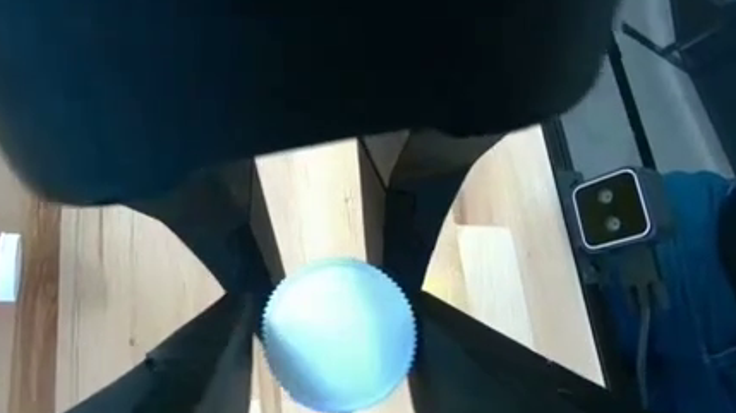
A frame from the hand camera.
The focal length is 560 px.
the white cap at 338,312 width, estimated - 25 millimeters
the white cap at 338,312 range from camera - 88 millimeters
